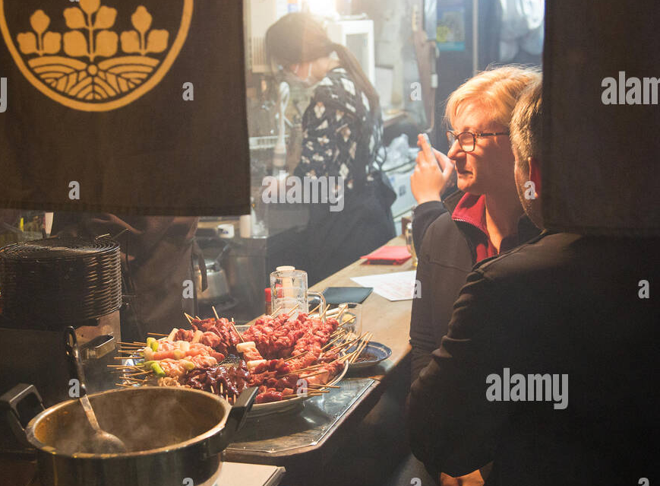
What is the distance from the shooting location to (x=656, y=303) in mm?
2162

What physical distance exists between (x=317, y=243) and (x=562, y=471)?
3.35 metres

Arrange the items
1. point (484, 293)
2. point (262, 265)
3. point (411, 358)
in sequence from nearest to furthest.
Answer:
point (484, 293) < point (411, 358) < point (262, 265)

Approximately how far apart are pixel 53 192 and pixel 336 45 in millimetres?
3472

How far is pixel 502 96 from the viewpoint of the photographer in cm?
291

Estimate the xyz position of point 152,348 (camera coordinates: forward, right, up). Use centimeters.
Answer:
(286, -68, -40)

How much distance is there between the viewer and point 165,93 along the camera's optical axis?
203 cm

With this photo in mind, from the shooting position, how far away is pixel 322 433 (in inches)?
96.8

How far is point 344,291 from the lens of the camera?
4.15m

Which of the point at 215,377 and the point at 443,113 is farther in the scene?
the point at 443,113

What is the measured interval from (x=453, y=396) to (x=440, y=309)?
2.65 feet

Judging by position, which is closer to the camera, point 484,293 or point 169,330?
point 484,293

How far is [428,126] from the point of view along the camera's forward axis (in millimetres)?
8143

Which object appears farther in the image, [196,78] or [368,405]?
[368,405]

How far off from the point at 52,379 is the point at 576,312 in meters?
1.70

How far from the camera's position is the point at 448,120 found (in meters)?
3.09

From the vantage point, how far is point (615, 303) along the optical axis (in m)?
2.17

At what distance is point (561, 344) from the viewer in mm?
2234

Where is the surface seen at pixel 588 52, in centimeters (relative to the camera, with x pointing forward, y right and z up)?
(186, 64, 47)

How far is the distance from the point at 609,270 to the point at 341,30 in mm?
4908

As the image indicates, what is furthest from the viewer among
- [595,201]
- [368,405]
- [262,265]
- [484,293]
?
[262,265]

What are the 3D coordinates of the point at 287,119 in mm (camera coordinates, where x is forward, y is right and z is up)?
(6197, -355, 1030)

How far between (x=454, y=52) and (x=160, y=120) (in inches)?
209
